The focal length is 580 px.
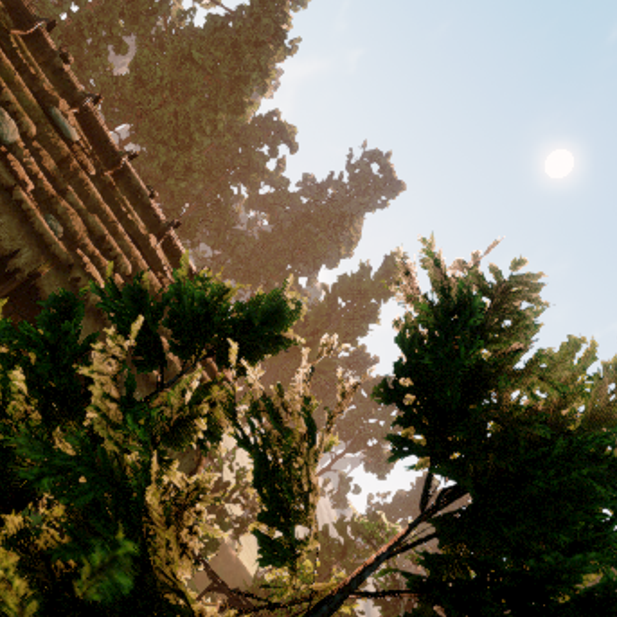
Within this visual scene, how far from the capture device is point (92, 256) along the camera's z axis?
14.6 m

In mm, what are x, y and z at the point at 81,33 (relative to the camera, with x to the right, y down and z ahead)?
(-13583, -16033, 37356)

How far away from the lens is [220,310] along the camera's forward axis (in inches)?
116

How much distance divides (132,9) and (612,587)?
150 ft

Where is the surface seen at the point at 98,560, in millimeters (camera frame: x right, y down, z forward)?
(-170, 204, 435)

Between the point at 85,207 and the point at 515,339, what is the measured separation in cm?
1536

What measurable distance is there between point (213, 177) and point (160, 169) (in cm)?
851

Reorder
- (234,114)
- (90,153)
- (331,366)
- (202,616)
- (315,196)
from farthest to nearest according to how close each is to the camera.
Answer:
(315,196)
(331,366)
(234,114)
(90,153)
(202,616)

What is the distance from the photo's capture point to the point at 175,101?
42899 millimetres

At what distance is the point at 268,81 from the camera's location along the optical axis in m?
44.8

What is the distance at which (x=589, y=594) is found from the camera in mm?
807

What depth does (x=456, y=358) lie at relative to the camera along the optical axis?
102 cm

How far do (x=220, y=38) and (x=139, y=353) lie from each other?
4509cm

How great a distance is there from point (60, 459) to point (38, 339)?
63.7 inches

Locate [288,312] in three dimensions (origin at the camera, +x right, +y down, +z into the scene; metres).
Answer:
(-0.10, 0.04, 3.00)

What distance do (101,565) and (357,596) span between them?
0.73 meters

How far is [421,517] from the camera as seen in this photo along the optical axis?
1132 millimetres

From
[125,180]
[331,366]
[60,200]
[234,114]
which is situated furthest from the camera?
[331,366]

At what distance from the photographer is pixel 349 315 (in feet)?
197

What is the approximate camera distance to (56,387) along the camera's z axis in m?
2.43

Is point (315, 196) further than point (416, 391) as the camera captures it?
Yes

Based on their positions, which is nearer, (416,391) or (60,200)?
(416,391)

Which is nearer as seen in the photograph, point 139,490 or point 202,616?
point 139,490
